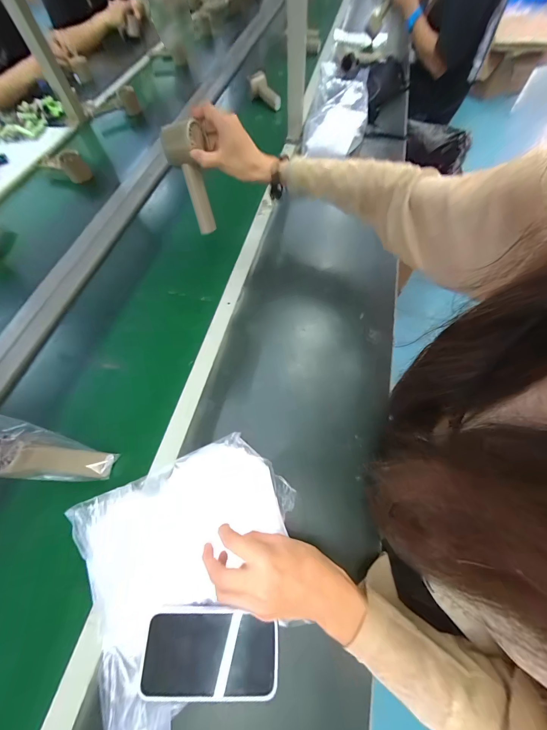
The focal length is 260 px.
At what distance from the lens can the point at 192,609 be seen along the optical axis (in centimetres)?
31.0

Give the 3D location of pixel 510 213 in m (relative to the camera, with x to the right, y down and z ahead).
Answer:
(0.224, -0.143, 0.245)

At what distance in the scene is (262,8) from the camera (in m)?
1.187

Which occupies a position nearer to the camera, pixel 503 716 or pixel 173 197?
pixel 503 716

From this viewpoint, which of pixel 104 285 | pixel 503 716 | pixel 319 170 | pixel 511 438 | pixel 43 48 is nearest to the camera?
pixel 511 438

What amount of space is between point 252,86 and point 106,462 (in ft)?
3.752

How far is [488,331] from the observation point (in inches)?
7.88

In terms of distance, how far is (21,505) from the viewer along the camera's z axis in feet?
1.339

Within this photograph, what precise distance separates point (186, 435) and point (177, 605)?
203 mm

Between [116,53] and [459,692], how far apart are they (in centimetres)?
190.8

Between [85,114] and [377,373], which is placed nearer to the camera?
[377,373]

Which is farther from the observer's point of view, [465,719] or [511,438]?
[465,719]

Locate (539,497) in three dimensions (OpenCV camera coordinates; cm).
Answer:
(16.8, 8.3, 16.3)

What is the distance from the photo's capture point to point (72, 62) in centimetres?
79.6

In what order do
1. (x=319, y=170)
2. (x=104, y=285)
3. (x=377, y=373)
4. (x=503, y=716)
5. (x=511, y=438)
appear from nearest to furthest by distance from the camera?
(x=511, y=438) < (x=503, y=716) < (x=319, y=170) < (x=377, y=373) < (x=104, y=285)

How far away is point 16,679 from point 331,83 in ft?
4.573

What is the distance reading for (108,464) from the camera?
36.9 cm

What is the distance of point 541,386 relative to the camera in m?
0.184

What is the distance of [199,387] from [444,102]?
1392 mm

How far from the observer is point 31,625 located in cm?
34.8

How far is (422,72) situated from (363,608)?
1.469 meters

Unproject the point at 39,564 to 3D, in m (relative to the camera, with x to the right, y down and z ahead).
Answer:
(-0.350, 0.298, 0.387)

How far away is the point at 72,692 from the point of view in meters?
0.282
